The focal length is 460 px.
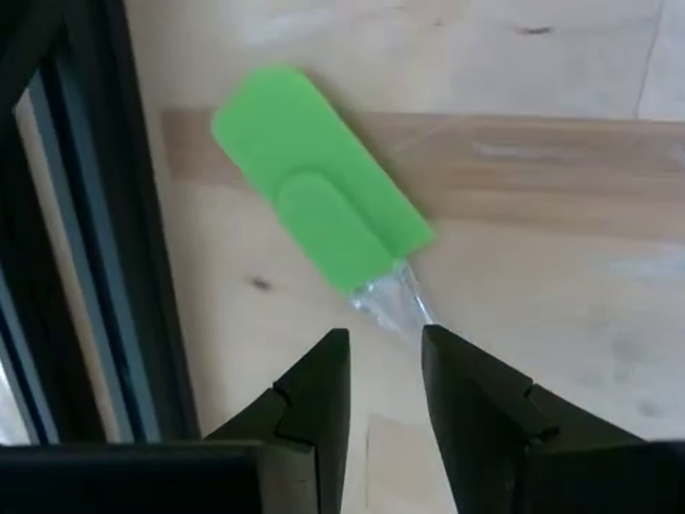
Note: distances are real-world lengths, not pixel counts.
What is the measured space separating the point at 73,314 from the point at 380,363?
5.83 inches

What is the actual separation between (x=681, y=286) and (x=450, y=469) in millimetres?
71

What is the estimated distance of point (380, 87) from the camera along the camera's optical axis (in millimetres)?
119

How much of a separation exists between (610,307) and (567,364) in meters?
0.021

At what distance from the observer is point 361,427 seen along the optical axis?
0.168m

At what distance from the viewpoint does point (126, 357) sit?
0.179 meters

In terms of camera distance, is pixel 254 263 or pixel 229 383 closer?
pixel 254 263

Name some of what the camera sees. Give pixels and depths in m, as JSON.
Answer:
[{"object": "green spatula", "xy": [321, 200], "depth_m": 0.137}]

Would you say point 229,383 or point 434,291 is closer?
point 434,291

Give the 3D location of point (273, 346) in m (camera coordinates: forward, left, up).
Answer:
(0.170, 0.026, -0.033)

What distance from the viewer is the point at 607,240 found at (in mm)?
111

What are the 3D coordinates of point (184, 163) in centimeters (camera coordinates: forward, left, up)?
(15.4, 5.3, 3.1)

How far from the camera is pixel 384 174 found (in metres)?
0.126

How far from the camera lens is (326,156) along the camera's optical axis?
13.1 centimetres

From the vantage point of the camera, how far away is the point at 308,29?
0.120 metres

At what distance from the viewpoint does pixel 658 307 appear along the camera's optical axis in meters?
0.112

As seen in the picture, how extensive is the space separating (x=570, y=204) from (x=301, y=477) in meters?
0.093

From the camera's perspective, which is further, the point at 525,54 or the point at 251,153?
the point at 251,153
